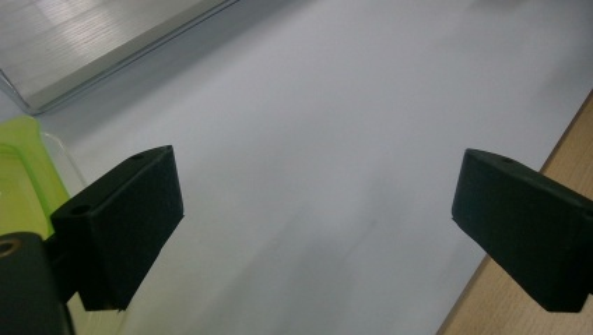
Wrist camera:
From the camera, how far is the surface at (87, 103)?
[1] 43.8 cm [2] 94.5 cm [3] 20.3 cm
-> 3
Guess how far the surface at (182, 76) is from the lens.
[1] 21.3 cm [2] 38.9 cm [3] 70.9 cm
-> 1
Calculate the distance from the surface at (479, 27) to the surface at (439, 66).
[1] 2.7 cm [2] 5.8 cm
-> 2
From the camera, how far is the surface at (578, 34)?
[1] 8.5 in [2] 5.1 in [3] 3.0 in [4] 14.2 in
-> 1
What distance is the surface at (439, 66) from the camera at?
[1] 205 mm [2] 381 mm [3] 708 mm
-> 1
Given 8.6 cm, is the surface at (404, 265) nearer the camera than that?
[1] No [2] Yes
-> 1
